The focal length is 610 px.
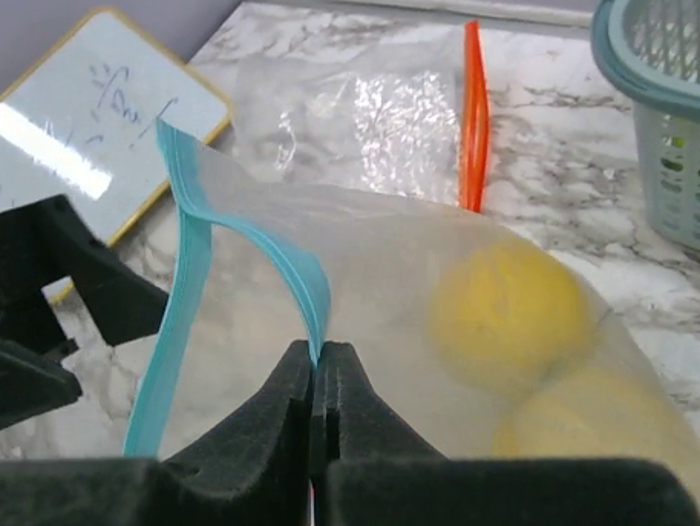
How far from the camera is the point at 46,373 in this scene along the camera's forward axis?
0.869 feet

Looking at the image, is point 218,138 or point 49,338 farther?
point 218,138

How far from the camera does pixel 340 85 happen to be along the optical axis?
2.228ft

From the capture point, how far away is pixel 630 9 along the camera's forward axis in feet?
1.115

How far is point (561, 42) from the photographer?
1.939ft

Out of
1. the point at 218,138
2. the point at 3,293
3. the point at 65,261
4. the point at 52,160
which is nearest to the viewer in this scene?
the point at 3,293

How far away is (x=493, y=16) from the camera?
0.654m

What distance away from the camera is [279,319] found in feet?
1.751

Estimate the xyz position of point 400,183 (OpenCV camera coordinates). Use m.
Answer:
(0.047, -0.074, 0.567)

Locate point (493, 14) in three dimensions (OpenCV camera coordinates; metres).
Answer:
(0.155, -0.268, 0.655)

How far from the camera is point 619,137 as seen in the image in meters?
0.506

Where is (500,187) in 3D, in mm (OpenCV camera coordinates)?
(129, -64, 523)

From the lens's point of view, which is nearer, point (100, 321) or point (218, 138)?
point (100, 321)

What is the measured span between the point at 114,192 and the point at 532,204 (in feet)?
1.420

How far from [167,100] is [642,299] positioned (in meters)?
0.527

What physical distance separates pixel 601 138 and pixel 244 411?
491 millimetres

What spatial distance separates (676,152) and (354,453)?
34.2cm

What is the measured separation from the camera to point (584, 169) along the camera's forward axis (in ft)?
1.642

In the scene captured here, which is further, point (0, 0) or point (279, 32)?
point (279, 32)

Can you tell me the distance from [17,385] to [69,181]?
43.4 centimetres

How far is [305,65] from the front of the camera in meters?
0.726

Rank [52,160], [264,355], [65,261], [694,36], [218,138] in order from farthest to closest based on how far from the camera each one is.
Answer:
1. [218,138]
2. [52,160]
3. [264,355]
4. [694,36]
5. [65,261]

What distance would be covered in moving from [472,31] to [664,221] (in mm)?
252
